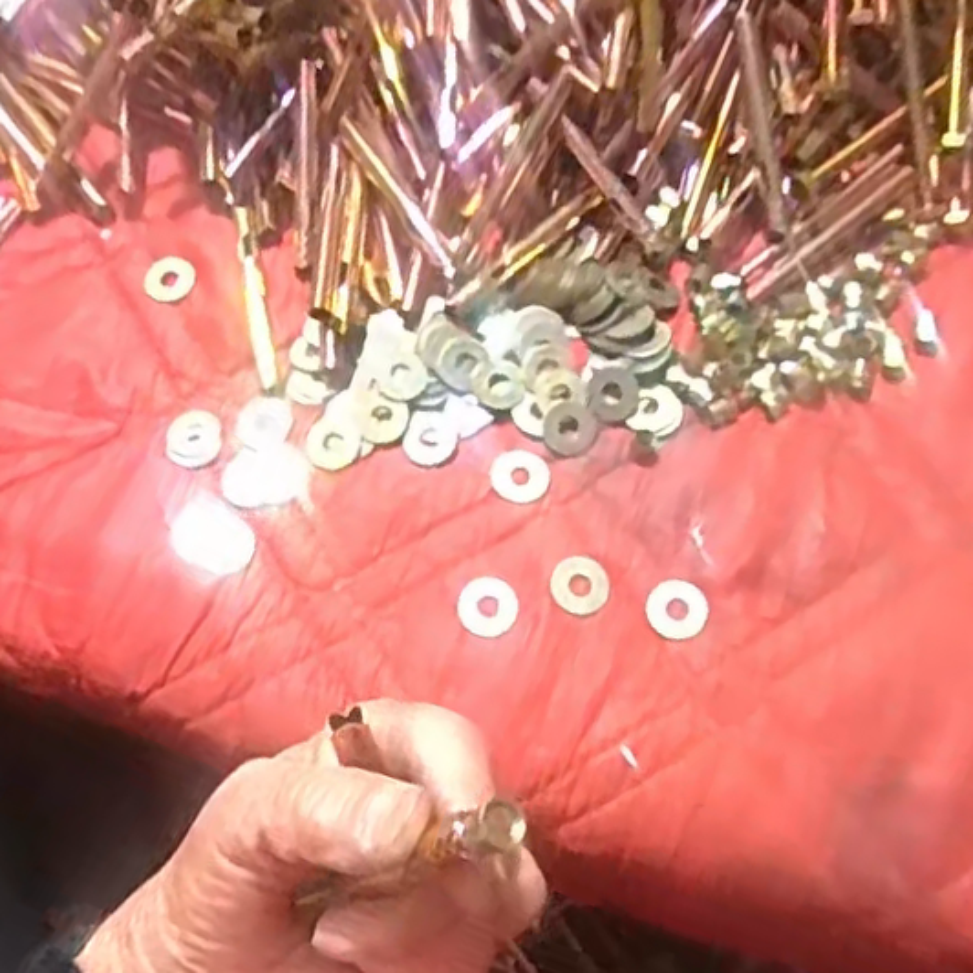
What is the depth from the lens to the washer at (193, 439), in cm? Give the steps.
Edges: (193, 409), (193, 469)
True size across the view: about 2.5 cm
Size in pixels = 469 - 409 = 60 px
Focal length: about 1030 px
Distance = focal length * true size / size in pixels = 1030 * 2.5 / 60 = 42.9 cm
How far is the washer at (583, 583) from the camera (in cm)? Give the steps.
Edges: (549, 586), (609, 586)
True size across the view: about 2.3 cm
Size in pixels = 609 - 549 = 60 px
Distance = focal length * true size / size in pixels = 1030 * 2.3 / 60 = 39.5 cm
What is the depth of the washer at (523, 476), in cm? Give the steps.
Edges: (489, 476), (551, 476)
True size across the view: about 2.4 cm
Size in pixels = 551 - 489 = 62 px
Distance = focal length * true size / size in pixels = 1030 * 2.4 / 62 = 39.9 cm
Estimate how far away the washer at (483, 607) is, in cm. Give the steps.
Edges: (456, 607), (518, 607)
True size across the view: about 2.3 cm
Size in pixels = 518 - 456 = 62 px
Distance = focal length * true size / size in pixels = 1030 * 2.3 / 62 = 38.2 cm
